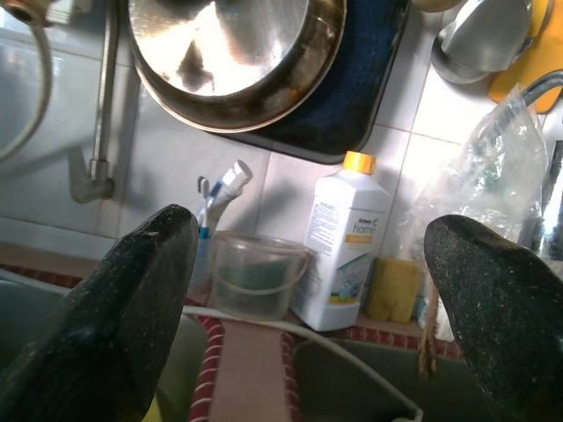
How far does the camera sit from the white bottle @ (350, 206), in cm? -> about 41.7 centimeters
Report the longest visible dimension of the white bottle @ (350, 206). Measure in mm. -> about 224 millimeters
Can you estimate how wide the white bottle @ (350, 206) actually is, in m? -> about 0.087 meters
